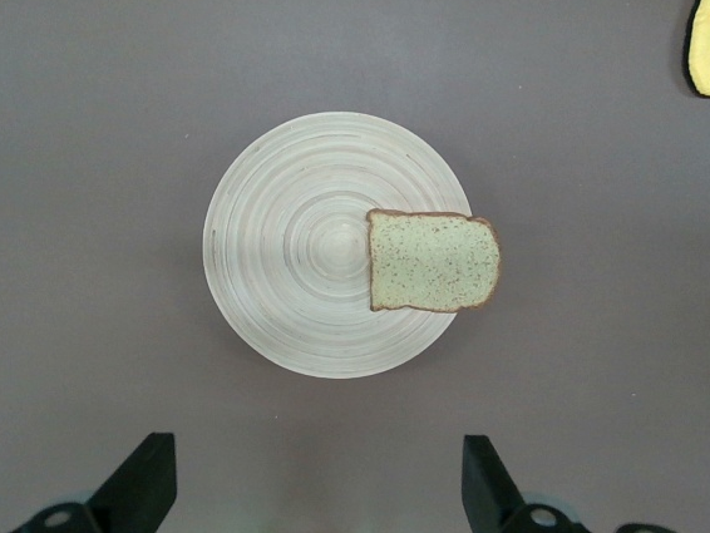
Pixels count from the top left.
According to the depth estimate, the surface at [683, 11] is 0.511 m from the camera.
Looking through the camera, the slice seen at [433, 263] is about 0.528 m away.
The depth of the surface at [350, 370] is 0.573 m.
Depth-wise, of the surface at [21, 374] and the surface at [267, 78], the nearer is the surface at [267, 78].
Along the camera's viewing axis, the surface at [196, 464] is 0.639 m out.
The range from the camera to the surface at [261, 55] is 0.517 m.
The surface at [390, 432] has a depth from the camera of 0.633 m.
